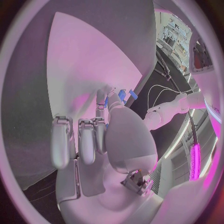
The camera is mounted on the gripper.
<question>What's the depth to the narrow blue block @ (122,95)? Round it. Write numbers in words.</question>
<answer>seventeen centimetres</answer>
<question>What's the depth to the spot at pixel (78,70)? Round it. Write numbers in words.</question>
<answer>seven centimetres</answer>
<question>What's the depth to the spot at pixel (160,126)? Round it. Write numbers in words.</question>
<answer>twenty-nine centimetres</answer>
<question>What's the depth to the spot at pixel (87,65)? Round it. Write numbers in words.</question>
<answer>seven centimetres</answer>
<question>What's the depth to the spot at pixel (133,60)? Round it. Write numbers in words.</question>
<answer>fifteen centimetres</answer>
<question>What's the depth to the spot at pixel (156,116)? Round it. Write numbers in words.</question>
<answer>twenty-nine centimetres</answer>
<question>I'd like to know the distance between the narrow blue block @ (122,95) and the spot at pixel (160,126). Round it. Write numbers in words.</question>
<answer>twenty-nine centimetres</answer>
